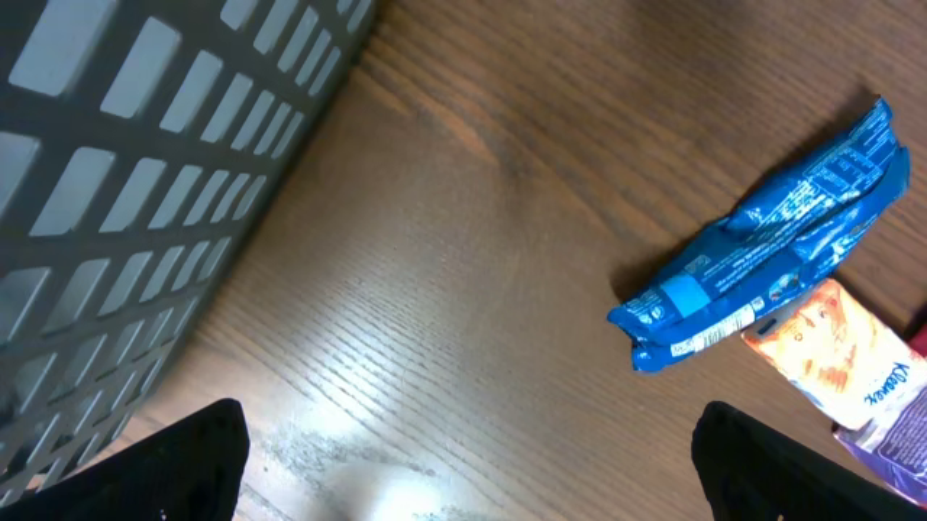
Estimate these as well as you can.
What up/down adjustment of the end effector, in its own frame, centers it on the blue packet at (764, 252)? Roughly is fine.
36 mm down
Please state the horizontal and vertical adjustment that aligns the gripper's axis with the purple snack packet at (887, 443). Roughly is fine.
229 mm right; 128 mm down
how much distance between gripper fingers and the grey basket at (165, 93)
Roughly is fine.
123 mm
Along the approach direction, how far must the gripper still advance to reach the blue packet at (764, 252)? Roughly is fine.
161 mm
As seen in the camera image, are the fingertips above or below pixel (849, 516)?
Above
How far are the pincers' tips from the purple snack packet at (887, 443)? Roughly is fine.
286 mm
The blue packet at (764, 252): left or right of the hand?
Right
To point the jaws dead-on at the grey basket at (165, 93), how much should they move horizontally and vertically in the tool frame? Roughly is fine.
84 mm left; 57 mm up
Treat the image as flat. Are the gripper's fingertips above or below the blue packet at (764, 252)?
Below
